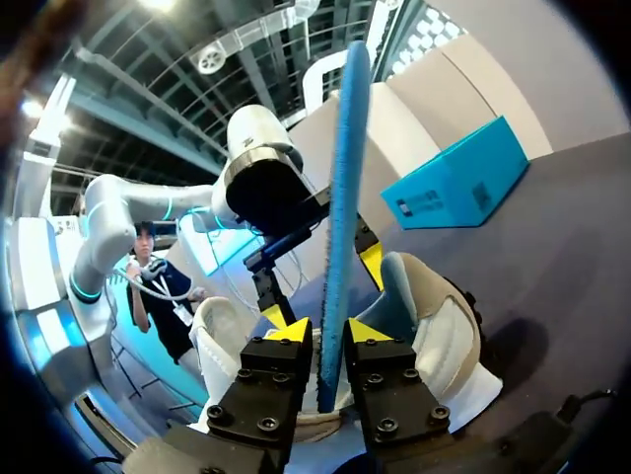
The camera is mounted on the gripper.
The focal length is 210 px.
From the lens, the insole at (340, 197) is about 7.5 cm away.
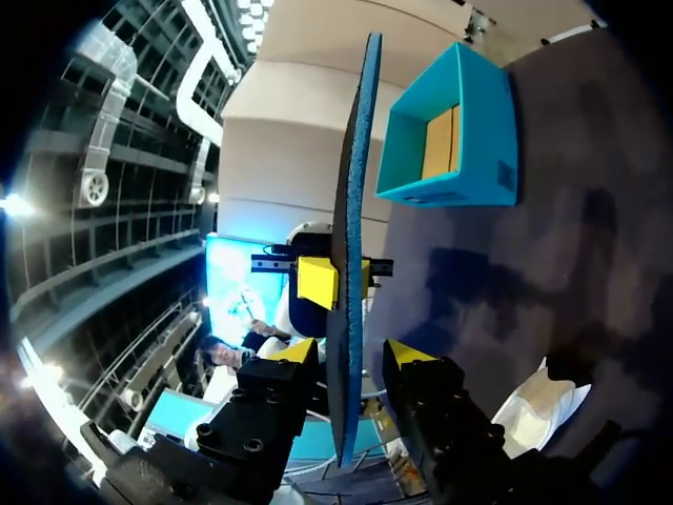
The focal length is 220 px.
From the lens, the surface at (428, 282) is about 54.1 cm away.
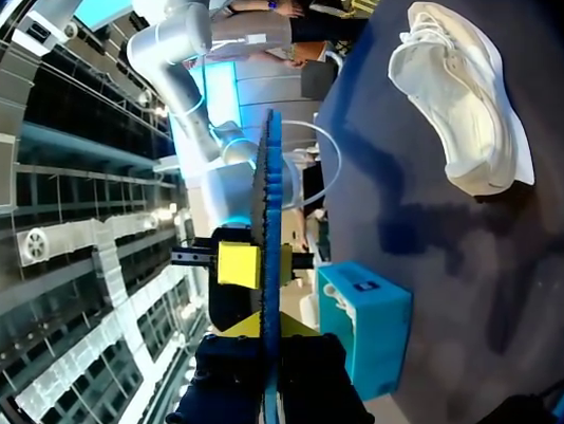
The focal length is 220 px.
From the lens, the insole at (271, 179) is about 8.3 cm away.
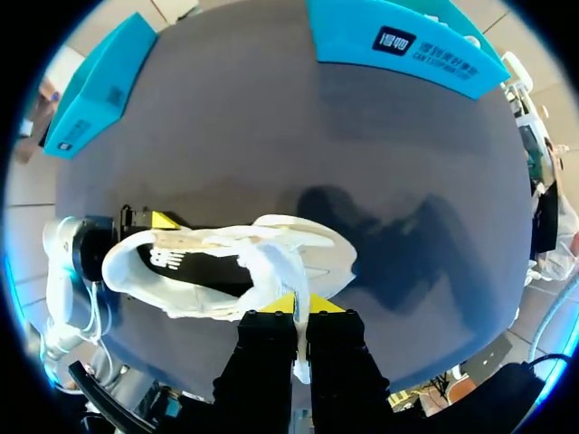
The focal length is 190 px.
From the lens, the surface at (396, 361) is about 24.6 cm away.
